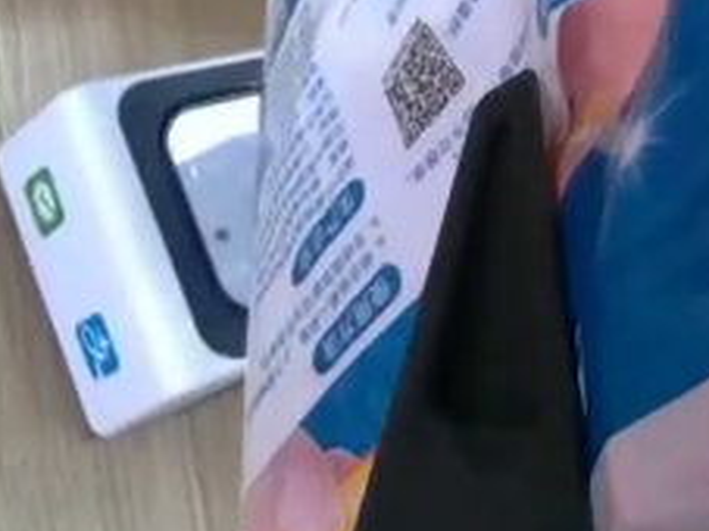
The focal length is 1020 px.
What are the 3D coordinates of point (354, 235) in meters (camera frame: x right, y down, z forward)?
(0.000, -0.004, 0.134)

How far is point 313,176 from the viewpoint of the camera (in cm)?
14.4

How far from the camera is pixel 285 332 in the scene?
0.143m

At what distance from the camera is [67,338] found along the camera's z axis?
11.36 inches

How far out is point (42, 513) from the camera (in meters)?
0.282

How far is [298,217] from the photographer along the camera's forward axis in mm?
146

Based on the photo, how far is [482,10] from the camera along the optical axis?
0.120 meters

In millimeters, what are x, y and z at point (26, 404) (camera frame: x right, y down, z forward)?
(-86, 36, 287)

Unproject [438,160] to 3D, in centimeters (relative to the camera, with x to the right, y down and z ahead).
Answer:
(1.1, -1.3, 12.4)

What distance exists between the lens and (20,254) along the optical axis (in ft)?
0.979

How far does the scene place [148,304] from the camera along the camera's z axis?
268 mm

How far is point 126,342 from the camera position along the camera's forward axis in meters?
0.272
